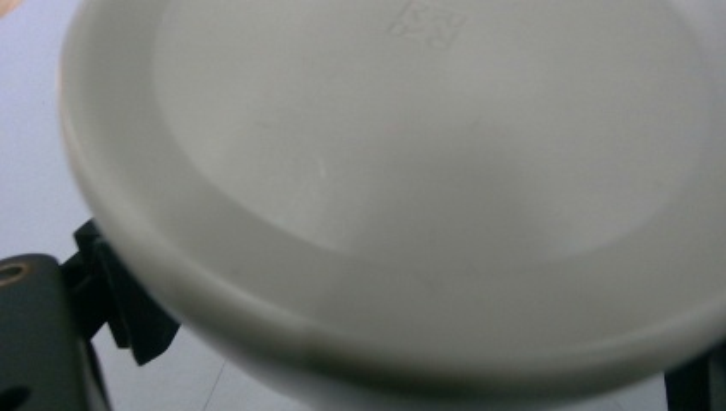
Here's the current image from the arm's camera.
Input: Depth estimate for the spot at pixel (x=62, y=232), please.
Output: About 21.2 centimetres.
Input: Check if the spot at pixel (x=221, y=377) is closer to camera than the spot at pixel (x=26, y=119). Return a boolean.
Output: True
Input: Guess how far the spot at pixel (x=64, y=216) is from the lens.
Output: About 21.8 centimetres.
Input: Which sits in front relative to the camera, the spot at pixel (x=31, y=184) or the spot at pixel (x=226, y=375)?
Output: The spot at pixel (x=226, y=375).
Input: Need depth of the spot at pixel (x=74, y=220) from the camera.
Output: About 21.7 centimetres.
